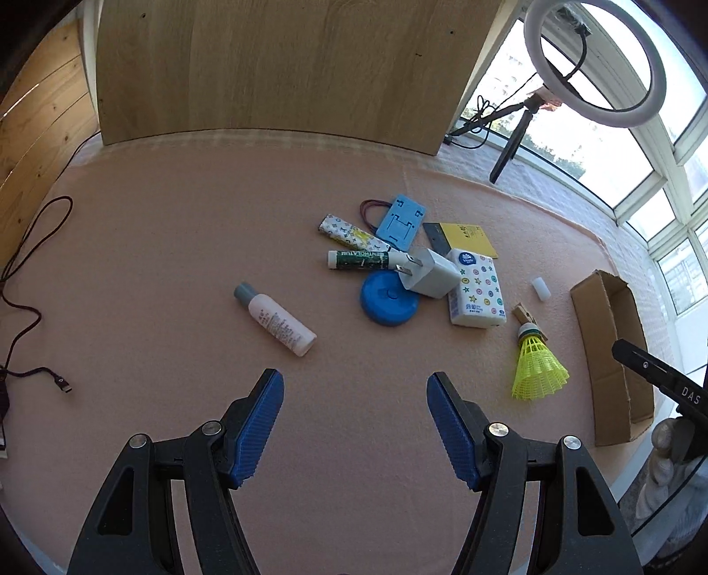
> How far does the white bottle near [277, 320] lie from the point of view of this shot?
about 20.7 cm
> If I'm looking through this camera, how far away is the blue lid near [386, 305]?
about 24.1 cm
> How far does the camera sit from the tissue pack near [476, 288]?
about 25.6 cm
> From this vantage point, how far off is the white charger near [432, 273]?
about 23.3 cm
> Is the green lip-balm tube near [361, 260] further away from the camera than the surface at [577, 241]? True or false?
false
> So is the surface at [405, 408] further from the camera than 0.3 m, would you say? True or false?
false
